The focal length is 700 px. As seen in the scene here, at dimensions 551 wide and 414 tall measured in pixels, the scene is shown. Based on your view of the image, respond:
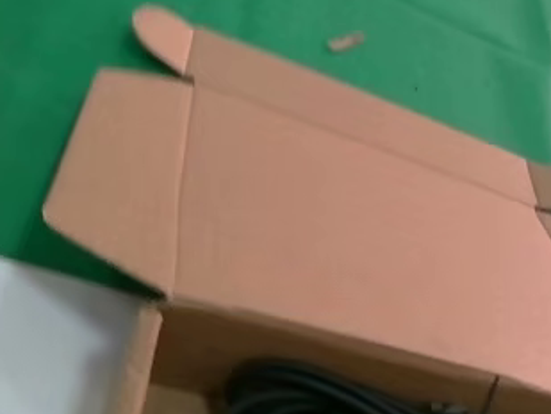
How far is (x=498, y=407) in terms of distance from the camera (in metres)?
0.285

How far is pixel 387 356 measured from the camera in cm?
26.8

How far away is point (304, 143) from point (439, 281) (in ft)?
0.347

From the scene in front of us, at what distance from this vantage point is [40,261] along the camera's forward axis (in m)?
0.292

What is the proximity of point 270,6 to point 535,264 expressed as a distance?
0.767 feet

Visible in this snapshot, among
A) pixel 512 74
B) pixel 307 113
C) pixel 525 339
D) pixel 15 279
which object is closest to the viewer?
pixel 15 279

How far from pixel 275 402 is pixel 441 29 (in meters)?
0.364

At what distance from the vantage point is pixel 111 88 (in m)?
0.341

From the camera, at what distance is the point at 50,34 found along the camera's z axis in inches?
14.38

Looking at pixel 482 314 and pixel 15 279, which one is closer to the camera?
pixel 15 279

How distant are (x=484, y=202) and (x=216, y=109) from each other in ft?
0.545

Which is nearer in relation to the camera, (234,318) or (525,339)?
(234,318)

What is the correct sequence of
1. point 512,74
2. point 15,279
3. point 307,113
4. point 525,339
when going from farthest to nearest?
point 512,74
point 307,113
point 525,339
point 15,279

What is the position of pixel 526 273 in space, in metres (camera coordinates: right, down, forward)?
(0.132, 0.035, 0.356)

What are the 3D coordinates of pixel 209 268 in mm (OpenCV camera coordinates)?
(-24, 23, 265)

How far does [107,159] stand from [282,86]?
0.143 m

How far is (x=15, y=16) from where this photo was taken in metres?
0.363

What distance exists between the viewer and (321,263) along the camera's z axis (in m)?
0.295

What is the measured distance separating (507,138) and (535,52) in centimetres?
13.2

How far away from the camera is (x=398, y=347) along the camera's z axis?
269mm

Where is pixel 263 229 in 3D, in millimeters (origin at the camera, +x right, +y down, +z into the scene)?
(-5, 10, 298)

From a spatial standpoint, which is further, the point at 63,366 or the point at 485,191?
the point at 485,191

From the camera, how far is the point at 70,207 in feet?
0.870
